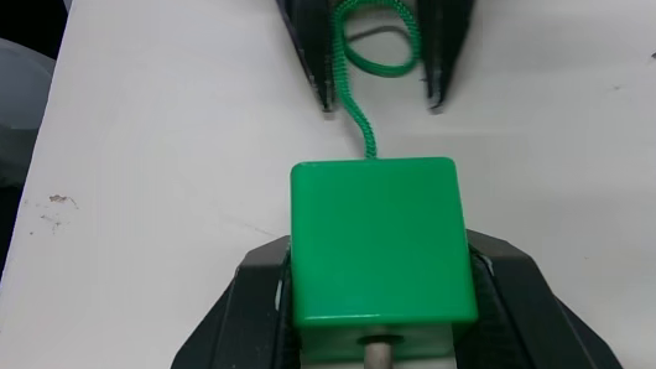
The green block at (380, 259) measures 2.8 cm across.
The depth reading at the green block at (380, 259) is 7.6 cm.
